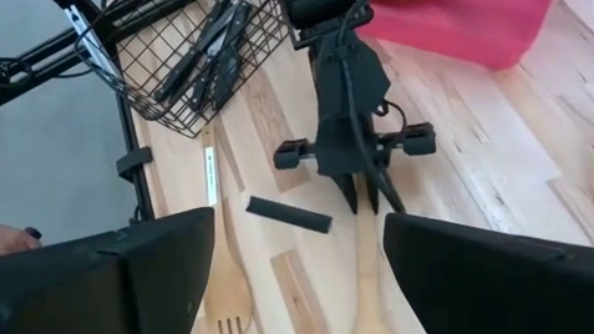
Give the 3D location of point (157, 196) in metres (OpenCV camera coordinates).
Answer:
(-0.209, 0.044, 0.590)

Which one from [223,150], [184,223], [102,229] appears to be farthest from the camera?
[102,229]

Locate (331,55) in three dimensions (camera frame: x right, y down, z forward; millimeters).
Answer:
(31, -100, 363)

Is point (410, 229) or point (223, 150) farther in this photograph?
point (223, 150)

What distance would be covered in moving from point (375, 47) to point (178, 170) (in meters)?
0.341

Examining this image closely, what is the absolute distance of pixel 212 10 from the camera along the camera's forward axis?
676 mm

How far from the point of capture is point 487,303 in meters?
0.074

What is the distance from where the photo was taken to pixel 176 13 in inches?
27.99

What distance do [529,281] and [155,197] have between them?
582mm

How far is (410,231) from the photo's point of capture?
96mm

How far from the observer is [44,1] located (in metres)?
2.262

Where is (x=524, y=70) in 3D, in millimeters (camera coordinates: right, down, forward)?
(289, -123, 529)

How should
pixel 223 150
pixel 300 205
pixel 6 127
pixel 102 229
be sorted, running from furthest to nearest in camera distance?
pixel 6 127, pixel 102 229, pixel 223 150, pixel 300 205

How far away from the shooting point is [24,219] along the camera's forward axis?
5.677 feet

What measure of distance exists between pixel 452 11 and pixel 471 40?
0.092 meters

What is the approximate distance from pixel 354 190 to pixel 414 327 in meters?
0.166

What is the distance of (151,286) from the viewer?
0.218ft

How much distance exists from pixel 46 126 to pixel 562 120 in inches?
82.68

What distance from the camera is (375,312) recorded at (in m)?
0.467

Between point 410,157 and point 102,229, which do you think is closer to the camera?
point 410,157

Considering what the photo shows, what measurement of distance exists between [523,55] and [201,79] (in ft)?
1.488

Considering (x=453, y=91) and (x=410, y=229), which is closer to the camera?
(x=410, y=229)

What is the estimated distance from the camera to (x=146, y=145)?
62.9 cm
